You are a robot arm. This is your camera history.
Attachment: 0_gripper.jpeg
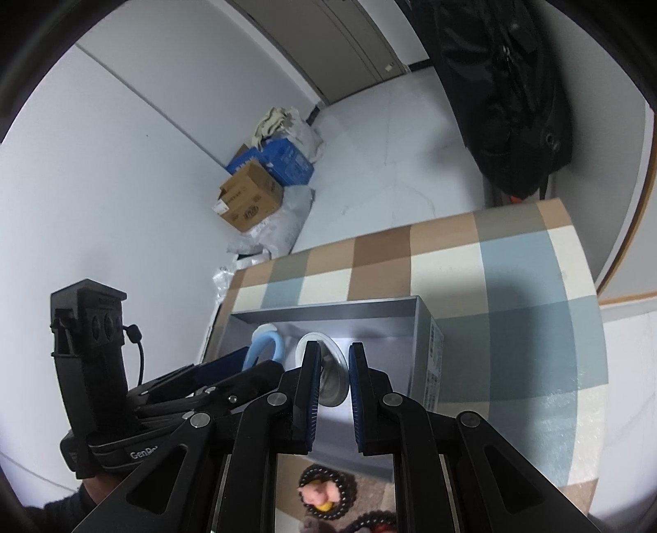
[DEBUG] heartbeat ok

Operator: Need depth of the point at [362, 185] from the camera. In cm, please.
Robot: around 104.6 cm
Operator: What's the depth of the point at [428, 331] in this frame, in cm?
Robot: around 13.2 cm
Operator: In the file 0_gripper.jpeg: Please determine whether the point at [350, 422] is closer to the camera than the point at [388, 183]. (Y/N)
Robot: Y
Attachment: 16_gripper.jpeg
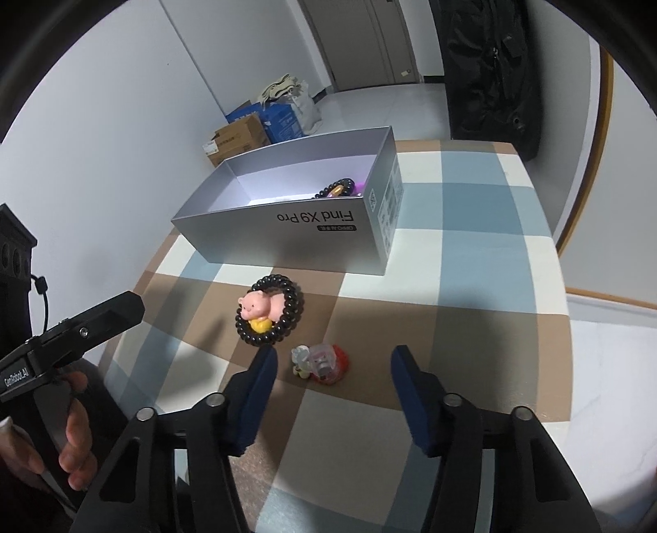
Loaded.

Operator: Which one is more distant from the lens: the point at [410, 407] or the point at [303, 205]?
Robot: the point at [303, 205]
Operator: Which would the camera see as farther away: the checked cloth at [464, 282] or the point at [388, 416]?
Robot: the checked cloth at [464, 282]
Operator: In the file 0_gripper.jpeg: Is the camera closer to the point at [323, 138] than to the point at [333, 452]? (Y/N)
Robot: N
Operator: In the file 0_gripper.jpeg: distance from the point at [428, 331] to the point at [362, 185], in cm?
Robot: around 102.5 cm
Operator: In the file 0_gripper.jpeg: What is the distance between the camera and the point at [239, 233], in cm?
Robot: around 118.0 cm
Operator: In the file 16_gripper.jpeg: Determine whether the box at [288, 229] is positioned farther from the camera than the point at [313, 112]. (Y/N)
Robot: N
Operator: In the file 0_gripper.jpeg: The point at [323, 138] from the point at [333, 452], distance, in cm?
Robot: around 182.4 cm
